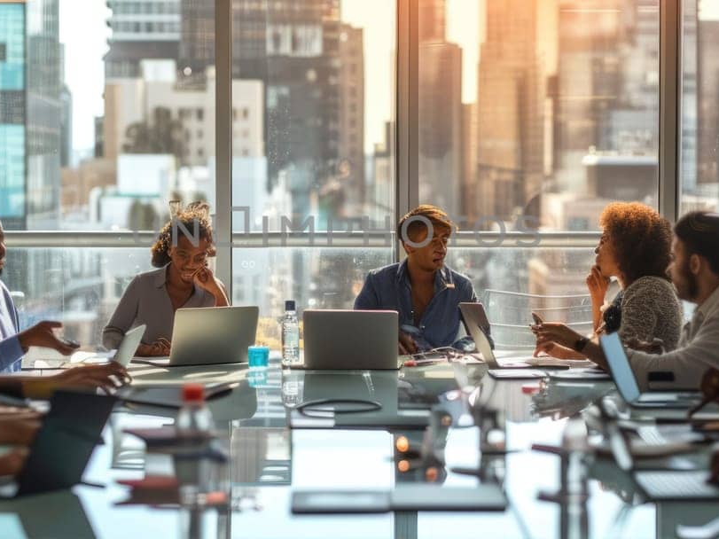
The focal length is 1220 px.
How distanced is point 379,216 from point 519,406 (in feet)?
7.13

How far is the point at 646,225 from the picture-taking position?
13.9 ft

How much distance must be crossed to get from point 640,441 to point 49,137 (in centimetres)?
345

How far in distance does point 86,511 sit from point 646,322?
93.9 inches

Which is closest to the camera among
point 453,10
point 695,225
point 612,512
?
point 612,512

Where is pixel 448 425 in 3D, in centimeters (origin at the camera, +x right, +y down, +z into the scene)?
(22, 39, 305)

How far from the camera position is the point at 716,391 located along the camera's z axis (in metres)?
3.05

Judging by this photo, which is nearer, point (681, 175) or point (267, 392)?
point (267, 392)

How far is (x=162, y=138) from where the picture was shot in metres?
5.43

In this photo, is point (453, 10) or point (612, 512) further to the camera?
point (453, 10)

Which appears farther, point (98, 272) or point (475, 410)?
point (98, 272)

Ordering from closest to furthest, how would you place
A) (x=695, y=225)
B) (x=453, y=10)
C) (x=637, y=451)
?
(x=637, y=451), (x=695, y=225), (x=453, y=10)

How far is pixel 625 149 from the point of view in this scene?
5488 mm

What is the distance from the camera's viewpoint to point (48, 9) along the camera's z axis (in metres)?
5.32

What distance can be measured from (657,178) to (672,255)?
4.46 ft

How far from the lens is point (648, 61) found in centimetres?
545

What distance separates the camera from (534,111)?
5.46 metres

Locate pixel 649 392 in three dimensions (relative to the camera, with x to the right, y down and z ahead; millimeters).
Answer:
(830, 351, 3535)

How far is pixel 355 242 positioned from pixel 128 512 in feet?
11.0

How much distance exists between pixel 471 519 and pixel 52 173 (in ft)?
12.1

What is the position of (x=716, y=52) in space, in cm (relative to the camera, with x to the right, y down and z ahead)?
(158, -96, 542)

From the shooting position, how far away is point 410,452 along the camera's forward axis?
2.69 m

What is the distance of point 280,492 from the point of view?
233 cm
